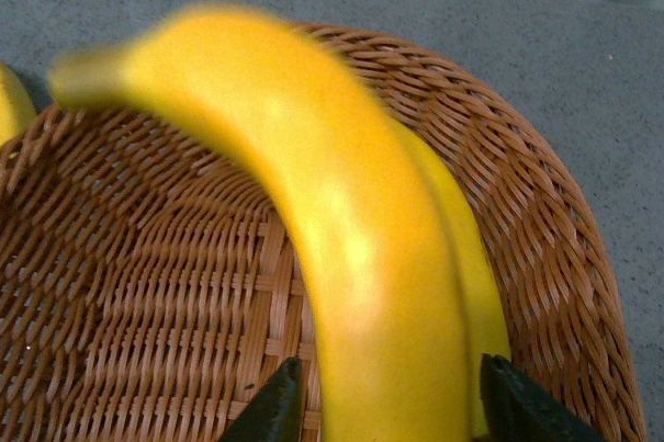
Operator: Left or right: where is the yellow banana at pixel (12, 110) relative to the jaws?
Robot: left
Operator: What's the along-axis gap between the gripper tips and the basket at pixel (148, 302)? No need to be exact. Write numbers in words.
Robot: ten centimetres
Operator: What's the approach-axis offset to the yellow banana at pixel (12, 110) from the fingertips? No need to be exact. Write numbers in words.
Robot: eighteen centimetres
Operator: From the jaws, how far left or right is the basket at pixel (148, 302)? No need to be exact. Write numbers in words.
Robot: left ten centimetres
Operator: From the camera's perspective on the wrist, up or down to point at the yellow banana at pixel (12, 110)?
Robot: up
